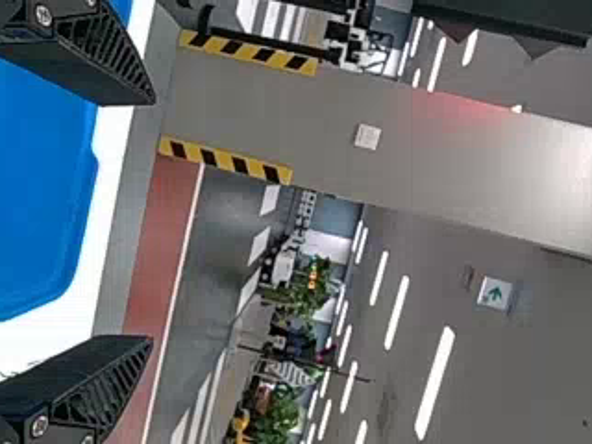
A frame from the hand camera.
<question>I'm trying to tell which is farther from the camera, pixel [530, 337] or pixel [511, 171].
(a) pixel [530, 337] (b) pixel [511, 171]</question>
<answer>a</answer>
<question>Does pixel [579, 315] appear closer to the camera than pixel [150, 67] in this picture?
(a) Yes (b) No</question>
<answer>b</answer>
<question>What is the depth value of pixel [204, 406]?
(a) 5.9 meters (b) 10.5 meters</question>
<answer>a</answer>
